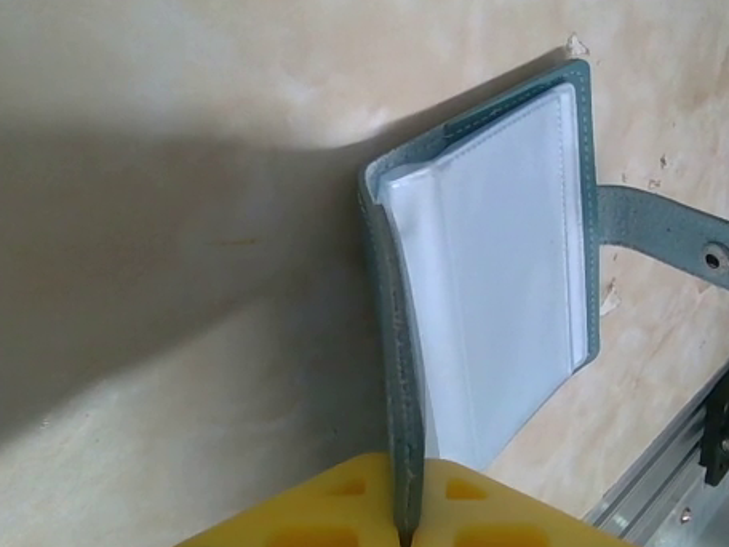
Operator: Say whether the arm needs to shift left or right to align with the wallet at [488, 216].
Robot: For the wallet at [488, 216], it's right.
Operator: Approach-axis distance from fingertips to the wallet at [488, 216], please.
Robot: Still 0.068 metres.
